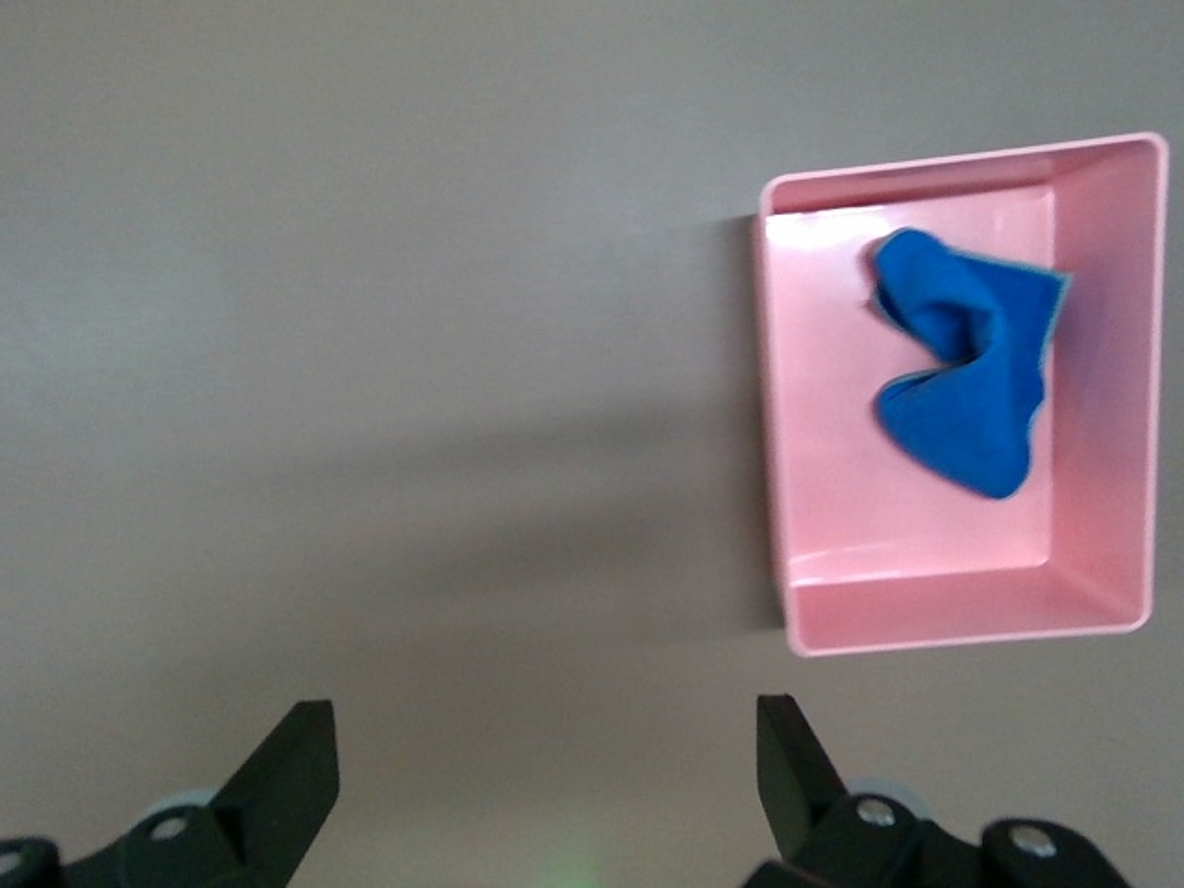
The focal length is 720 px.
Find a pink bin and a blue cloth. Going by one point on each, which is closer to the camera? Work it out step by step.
Pink bin: pixel (894, 559), depth: about 58.4 cm
Blue cloth: pixel (985, 313), depth: about 46.8 cm
Compare the depths: 46.8 < 58.4
Closer to the camera: blue cloth
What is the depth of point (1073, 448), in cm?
53.9
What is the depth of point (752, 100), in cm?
52.5
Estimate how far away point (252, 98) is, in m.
0.54
